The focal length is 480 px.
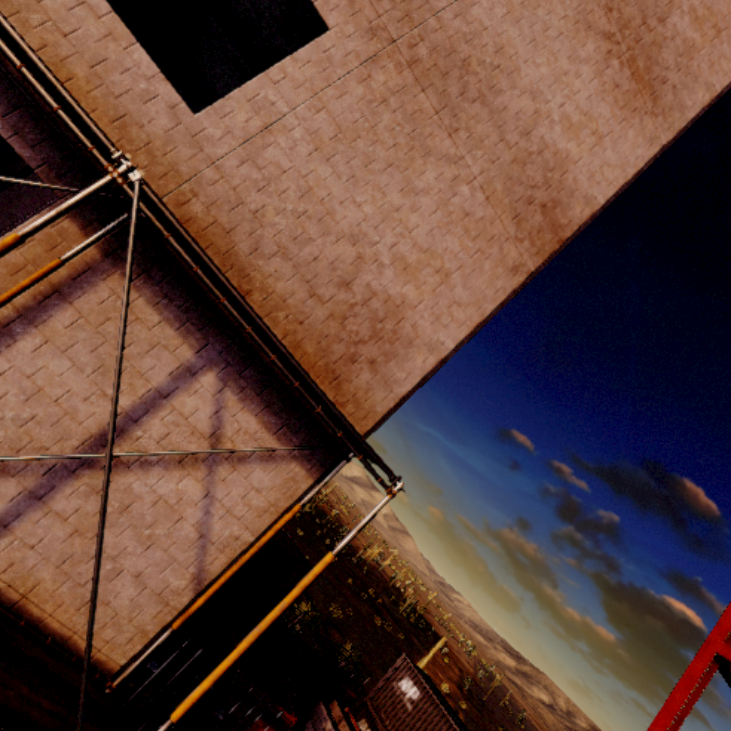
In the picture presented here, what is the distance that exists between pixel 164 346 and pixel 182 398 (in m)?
0.67

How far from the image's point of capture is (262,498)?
650 centimetres

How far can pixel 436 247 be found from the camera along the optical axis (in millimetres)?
7143

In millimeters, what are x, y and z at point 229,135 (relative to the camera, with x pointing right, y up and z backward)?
(-1671, 2856, -6005)

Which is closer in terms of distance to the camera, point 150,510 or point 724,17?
point 150,510

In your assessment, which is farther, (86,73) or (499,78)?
(499,78)

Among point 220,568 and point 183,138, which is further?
point 220,568

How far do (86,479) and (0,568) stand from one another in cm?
123

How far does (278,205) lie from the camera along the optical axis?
20.6 ft

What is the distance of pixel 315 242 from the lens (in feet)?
21.3

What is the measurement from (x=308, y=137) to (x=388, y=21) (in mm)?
2100

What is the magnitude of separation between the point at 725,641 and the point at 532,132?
12612mm

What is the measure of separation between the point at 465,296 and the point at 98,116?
5.22 metres

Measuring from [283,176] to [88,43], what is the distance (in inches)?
94.7

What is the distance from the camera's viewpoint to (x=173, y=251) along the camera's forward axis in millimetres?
5886

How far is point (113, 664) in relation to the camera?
6.01 metres

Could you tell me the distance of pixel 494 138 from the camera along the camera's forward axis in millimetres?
7362

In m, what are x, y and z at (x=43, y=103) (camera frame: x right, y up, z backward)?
(-3.45, 2.83, -5.33)

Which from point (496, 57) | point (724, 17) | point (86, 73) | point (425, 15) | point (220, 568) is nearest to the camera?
point (86, 73)

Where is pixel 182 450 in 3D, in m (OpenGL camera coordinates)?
(-2.21, -1.03, -5.93)

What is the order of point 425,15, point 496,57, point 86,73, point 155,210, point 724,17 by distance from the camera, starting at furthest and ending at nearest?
point 724,17 > point 496,57 > point 425,15 > point 86,73 > point 155,210

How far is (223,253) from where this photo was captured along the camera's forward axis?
20.0 feet

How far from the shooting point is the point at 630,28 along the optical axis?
8198mm
